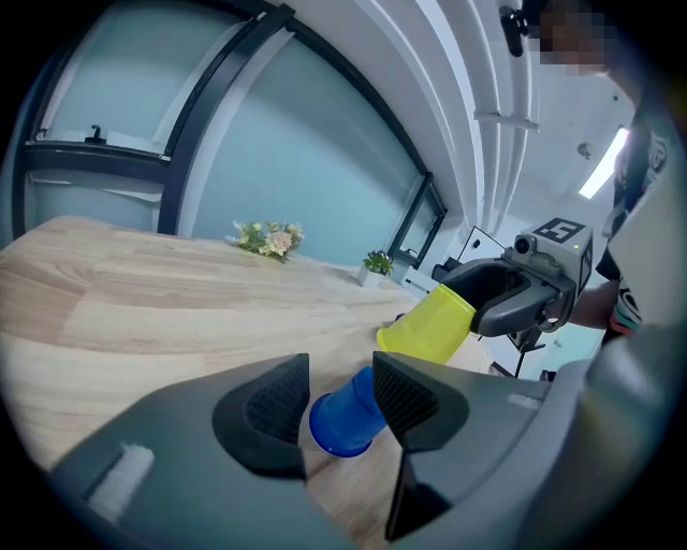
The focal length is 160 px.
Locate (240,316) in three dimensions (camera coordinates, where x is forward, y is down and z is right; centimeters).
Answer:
(21.4, 6.5, -15.3)

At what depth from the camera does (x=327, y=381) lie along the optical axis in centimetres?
18.1

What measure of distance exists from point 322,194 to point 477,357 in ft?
3.571

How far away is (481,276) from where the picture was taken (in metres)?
0.160

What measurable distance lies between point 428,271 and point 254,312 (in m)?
2.386

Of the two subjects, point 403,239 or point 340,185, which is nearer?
point 340,185

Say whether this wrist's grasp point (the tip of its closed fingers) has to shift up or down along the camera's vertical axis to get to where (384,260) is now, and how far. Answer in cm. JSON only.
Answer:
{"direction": "up", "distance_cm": 9.7}

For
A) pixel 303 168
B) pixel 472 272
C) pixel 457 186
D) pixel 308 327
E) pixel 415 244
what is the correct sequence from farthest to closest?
pixel 415 244 → pixel 457 186 → pixel 303 168 → pixel 308 327 → pixel 472 272

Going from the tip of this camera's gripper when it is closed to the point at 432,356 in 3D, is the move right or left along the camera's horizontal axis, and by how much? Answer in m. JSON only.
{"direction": "right", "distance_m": 0.066}

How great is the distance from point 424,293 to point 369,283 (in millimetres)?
892

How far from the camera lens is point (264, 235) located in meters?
0.471

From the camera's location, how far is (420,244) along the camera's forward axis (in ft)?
7.090

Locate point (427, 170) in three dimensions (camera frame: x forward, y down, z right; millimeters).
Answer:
(1348, -1026, 846)

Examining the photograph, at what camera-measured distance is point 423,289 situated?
1260 millimetres

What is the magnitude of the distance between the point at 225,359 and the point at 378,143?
4.422 ft

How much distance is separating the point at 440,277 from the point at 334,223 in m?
1.394

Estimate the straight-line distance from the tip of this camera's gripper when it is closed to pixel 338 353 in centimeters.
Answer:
14.6

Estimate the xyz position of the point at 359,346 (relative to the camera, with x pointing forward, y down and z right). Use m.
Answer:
(0.273, 0.132, 0.028)

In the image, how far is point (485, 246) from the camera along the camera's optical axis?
178.6 centimetres

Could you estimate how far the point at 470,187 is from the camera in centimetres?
146.4

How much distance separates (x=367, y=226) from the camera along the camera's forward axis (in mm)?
1307

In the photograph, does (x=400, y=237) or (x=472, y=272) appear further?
(x=400, y=237)

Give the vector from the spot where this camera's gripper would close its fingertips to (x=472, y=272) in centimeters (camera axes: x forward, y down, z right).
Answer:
(5.1, -5.4, 14.5)

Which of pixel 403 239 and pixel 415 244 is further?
pixel 415 244

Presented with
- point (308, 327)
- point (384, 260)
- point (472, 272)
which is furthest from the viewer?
point (384, 260)

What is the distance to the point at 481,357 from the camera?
0.443 m

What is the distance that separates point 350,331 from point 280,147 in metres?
0.860
